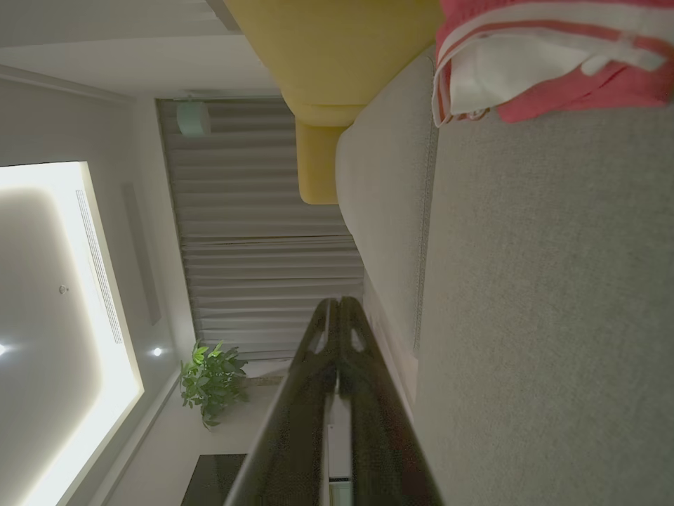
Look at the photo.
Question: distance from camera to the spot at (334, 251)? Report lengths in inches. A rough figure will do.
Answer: 153 in

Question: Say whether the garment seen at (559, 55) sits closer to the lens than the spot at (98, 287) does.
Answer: yes

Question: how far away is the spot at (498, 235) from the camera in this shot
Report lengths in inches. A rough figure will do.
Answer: 9 in

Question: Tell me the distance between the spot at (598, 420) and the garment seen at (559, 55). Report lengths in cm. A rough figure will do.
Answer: 15 cm

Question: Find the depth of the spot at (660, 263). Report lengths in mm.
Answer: 120 mm

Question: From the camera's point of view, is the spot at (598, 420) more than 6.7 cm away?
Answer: yes

